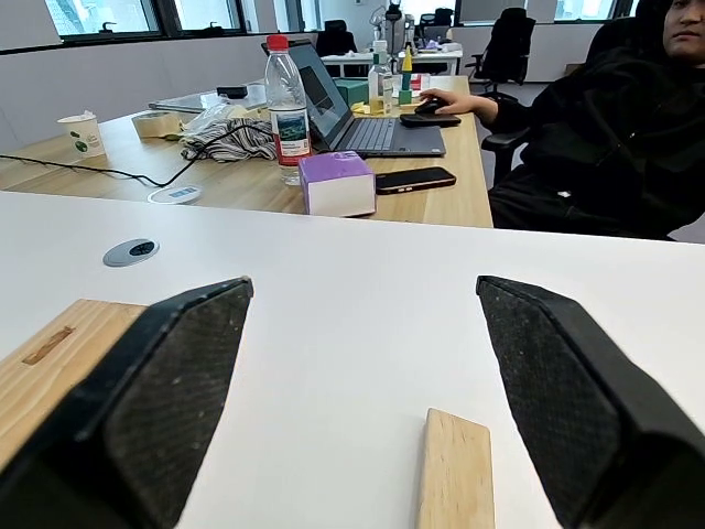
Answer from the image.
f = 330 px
**Question:** Compute the depth of the surface at [685, 352] in camera coordinates. Use meters. Answer in JSON.
**Answer:** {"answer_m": 0.259}

**Question:** Looking at this photo, what's the depth of the surface at [292, 503] (meters)? Answer in JSON.
**Answer:** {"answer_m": 0.183}

**Question:** Going by depth from the camera, is the surface at [626, 44] the nearer one relative to the surface at [311, 360]? Answer in JSON.
**Answer:** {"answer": false}

**Question:** Tell me if the surface at [371, 358] is farther away than the surface at [660, 105]. Answer in JSON.
**Answer:** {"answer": false}

**Question:** Give the depth of the surface at [386, 161] relative to the camera. Use meters. Answer in JSON.
**Answer:** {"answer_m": 0.694}

